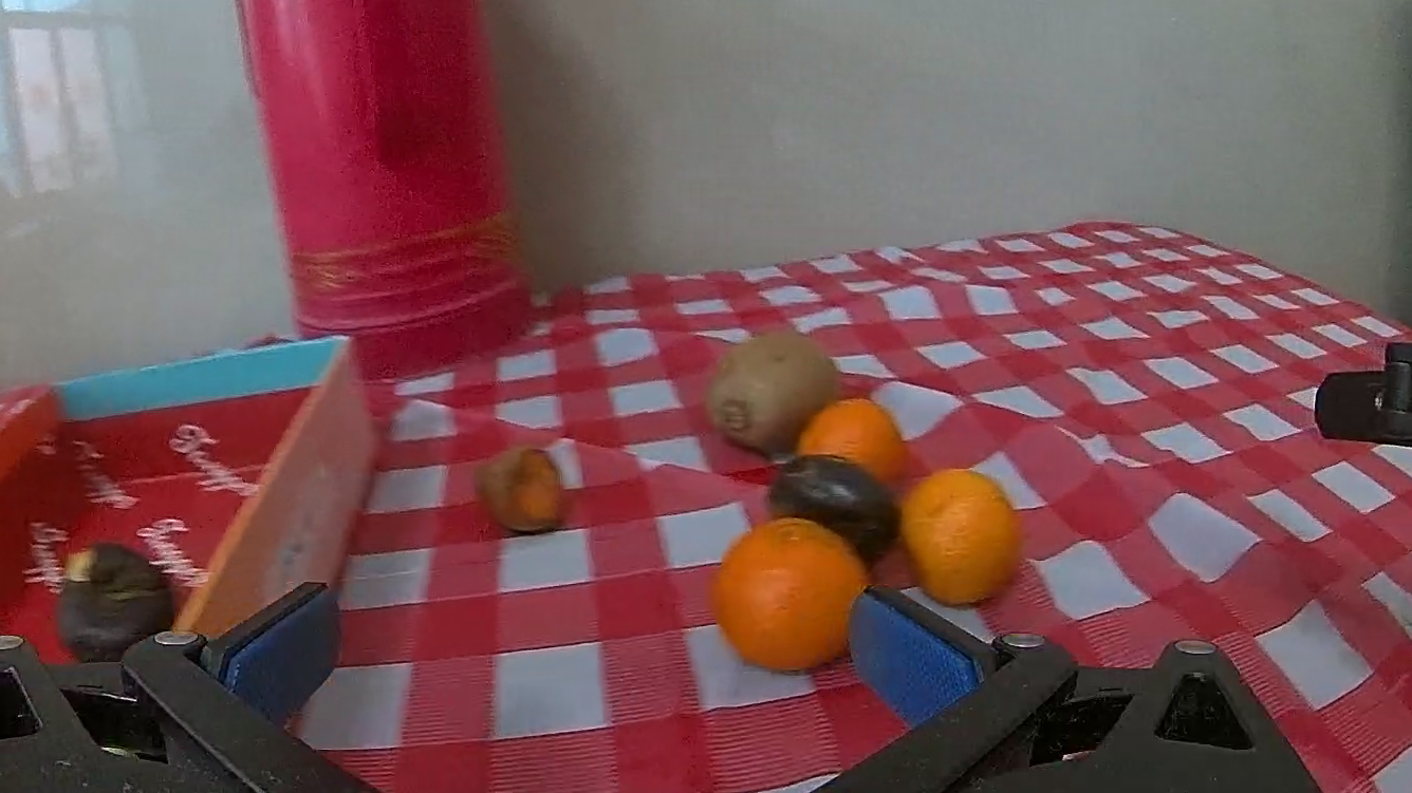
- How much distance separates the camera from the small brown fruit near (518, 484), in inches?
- roughly 11 in
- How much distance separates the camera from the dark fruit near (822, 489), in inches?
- roughly 9 in
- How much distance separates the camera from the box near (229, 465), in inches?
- roughly 14 in
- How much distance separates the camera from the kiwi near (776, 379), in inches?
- roughly 12 in
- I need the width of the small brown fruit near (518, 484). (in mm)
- roughly 29 mm
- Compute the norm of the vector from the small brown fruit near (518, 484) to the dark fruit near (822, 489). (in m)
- roughly 0.11 m
